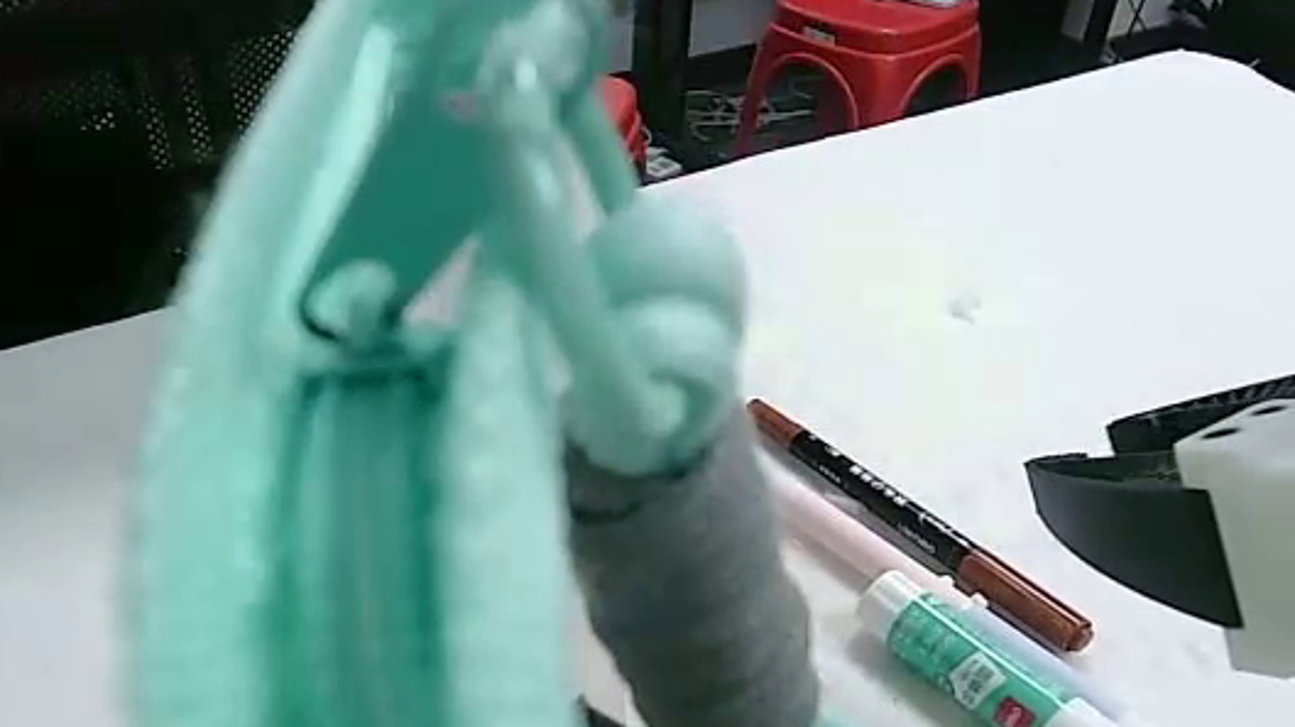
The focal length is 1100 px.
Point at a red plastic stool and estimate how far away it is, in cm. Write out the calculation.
Position in the image: (872, 45)
Endpoints: (753, 71), (975, 23)
Size in the image = √((975 - 753)² + (71 - 23)²) = 227 px
Physical size ≈ 35.7 cm
Distance from the camera = focal length · physical size / size in the image = 1100 · 35.7 / 227 = 173.0 cm
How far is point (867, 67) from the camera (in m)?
1.751
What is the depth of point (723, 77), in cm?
228.6
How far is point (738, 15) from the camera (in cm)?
222.4
